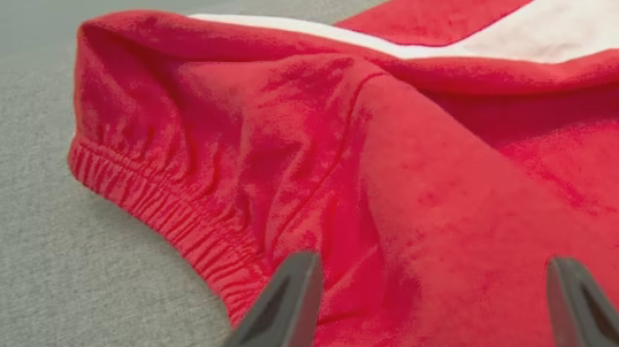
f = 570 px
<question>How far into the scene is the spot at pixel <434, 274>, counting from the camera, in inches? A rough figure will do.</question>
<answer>5 in from the camera.</answer>
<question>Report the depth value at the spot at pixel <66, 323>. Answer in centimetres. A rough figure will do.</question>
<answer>The camera is 20 cm from the spot at pixel <66, 323>.</answer>
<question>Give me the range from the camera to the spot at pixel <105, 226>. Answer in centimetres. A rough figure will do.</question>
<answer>Close to 23 cm.</answer>
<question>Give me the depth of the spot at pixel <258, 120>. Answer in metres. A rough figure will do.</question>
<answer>Estimated at 0.19 m.</answer>
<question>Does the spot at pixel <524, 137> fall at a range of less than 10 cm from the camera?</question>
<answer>no</answer>
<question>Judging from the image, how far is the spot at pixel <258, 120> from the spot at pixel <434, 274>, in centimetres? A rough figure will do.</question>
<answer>About 9 cm, straight-line.</answer>
